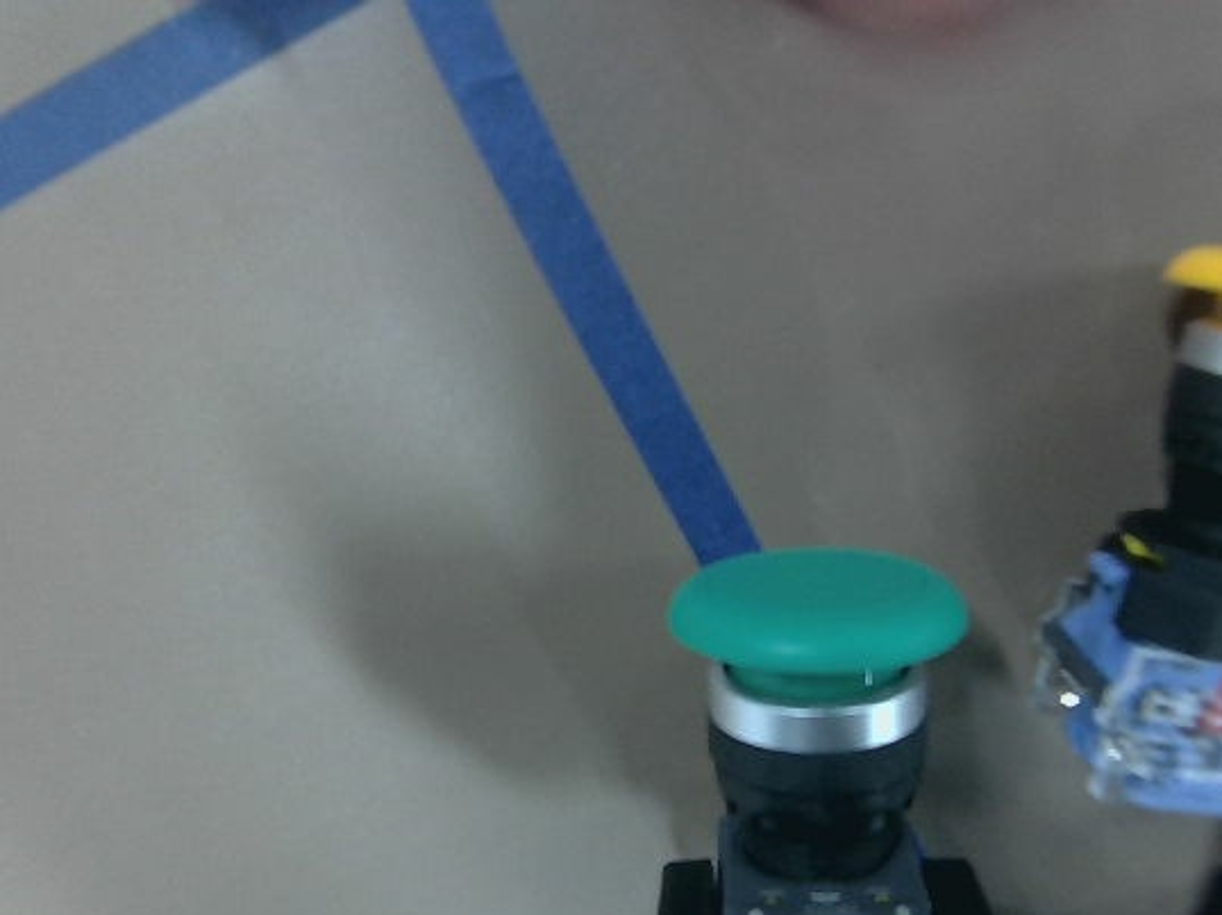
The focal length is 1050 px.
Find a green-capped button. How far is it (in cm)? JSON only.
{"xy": [809, 625], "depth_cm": 13.5}
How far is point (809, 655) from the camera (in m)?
0.134
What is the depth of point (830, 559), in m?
0.154
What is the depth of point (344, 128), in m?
0.173
